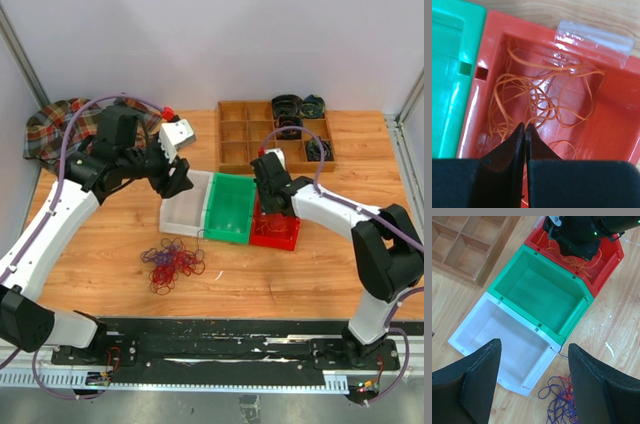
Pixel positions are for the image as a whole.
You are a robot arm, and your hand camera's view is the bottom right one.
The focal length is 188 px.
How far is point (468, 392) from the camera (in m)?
0.08
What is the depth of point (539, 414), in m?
0.39
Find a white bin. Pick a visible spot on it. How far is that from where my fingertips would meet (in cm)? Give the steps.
Where the fingertips would meet: pixel (534, 345), depth ≈ 14.9 cm
White bin: pixel (471, 330), depth ≈ 38.6 cm
Ahead = object depth - fingertip depth = 38.6 - 14.9 = 23.7 cm
Right of the fingertips ≈ -13.0 cm
Down from the fingertips ≈ -0.2 cm
Straight-line distance = √(ahead² + right² + down²) = √(23.7² + (-13.0)² + (-0.2)²) = 27.0 cm
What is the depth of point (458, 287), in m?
0.45
